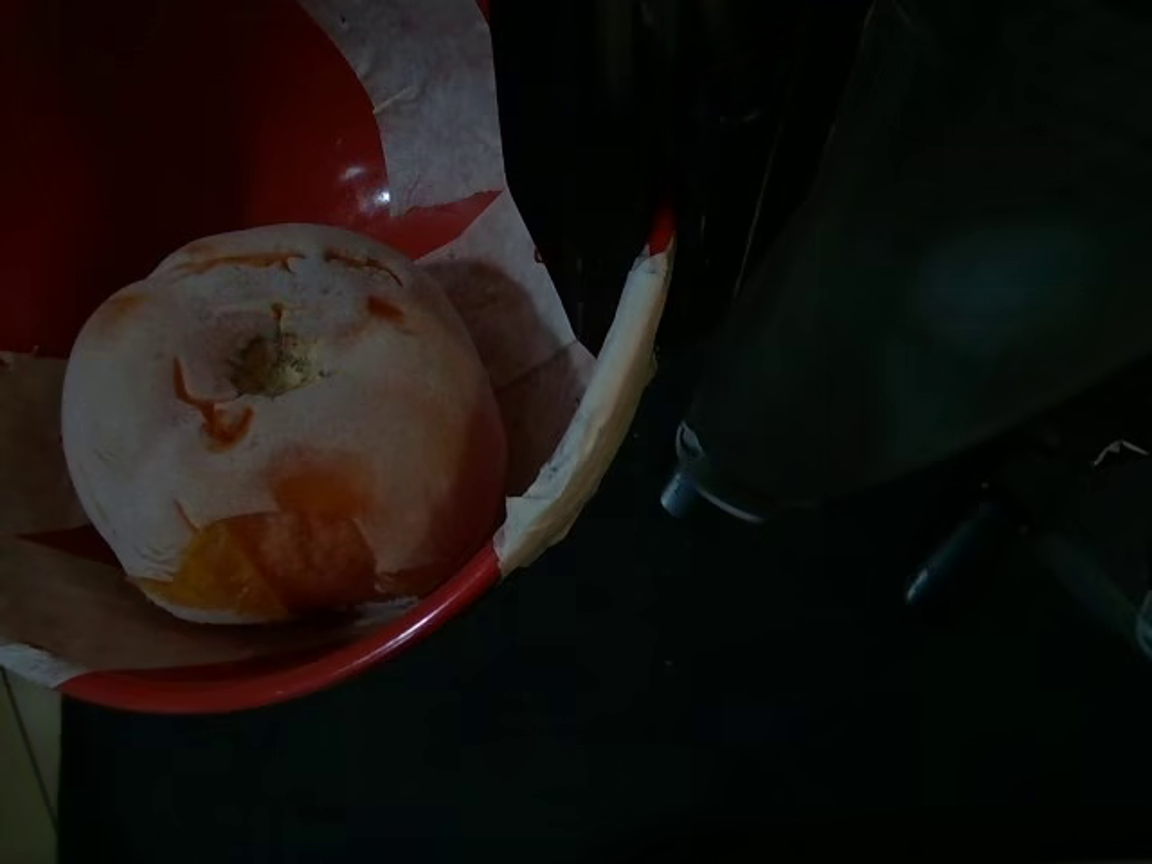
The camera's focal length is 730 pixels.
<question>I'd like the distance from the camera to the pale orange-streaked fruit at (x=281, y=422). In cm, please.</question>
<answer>9.4 cm.</answer>
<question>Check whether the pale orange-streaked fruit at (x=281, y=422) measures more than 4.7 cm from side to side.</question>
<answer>Yes.</answer>
